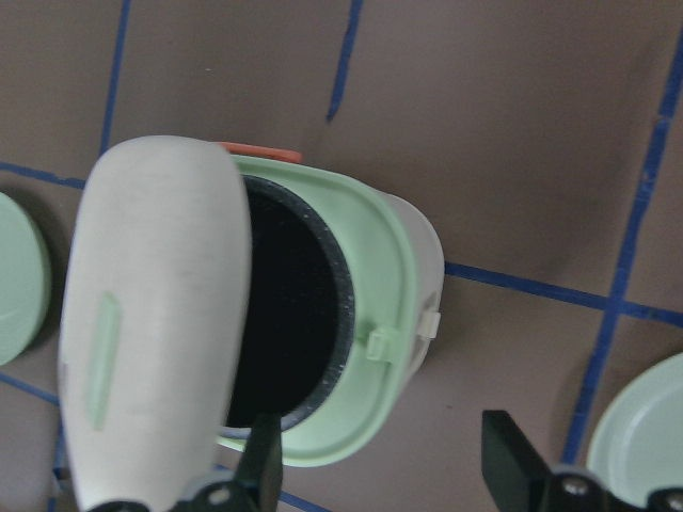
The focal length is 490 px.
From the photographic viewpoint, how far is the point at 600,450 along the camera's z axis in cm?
34.6

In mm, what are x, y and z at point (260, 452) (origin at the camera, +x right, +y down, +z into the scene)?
(-23, 53, 130)

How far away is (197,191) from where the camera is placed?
220mm

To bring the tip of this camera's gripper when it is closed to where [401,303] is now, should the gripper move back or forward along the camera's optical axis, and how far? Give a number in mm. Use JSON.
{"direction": "forward", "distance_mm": 83}

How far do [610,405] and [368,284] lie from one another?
215 mm

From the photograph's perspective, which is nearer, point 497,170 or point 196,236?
point 196,236

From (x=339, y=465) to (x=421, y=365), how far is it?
0.389 feet

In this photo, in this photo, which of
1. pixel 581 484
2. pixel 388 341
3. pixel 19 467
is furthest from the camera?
pixel 19 467

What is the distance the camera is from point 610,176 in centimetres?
34.9

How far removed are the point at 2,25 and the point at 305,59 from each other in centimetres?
38.1

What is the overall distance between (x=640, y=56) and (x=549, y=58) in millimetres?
59

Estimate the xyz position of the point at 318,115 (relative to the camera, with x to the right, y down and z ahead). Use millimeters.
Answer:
(-25, -117, 421)

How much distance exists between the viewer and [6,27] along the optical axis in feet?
1.782

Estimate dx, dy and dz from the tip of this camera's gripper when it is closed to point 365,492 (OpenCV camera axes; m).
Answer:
(0.004, 0.146, 0.264)

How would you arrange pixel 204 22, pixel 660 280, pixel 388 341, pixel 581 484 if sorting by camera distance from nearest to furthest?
1. pixel 581 484
2. pixel 388 341
3. pixel 660 280
4. pixel 204 22

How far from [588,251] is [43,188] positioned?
53.9 cm

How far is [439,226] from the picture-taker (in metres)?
0.391

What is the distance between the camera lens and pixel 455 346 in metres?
0.392

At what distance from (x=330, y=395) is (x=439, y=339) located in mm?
172

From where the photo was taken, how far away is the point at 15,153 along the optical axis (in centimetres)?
54.6

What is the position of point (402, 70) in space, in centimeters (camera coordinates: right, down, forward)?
(4.4, -14.6, 39.5)

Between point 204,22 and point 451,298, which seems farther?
point 204,22

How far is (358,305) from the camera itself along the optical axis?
248 millimetres

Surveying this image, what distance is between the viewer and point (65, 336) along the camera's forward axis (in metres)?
0.254

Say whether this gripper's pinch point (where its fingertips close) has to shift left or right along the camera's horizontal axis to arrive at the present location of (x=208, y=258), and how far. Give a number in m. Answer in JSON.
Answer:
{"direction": "left", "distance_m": 0.072}

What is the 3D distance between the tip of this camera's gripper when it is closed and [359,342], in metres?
0.092

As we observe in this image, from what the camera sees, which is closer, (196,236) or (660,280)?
(196,236)
